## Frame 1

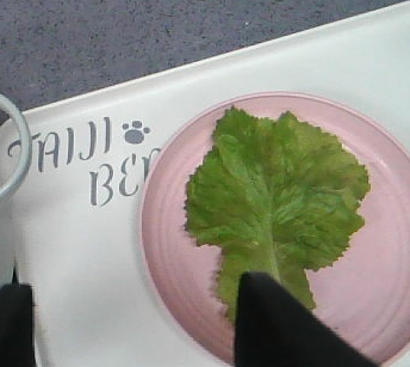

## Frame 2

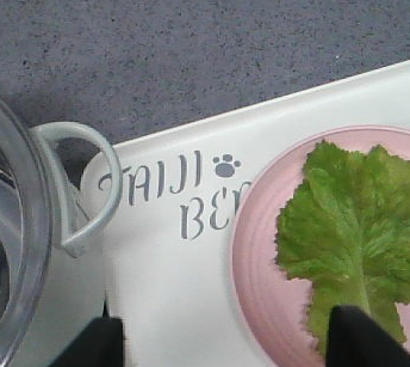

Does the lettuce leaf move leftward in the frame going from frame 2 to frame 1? Yes
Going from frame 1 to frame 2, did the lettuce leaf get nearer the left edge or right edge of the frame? Right edge
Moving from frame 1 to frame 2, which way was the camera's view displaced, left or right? Left
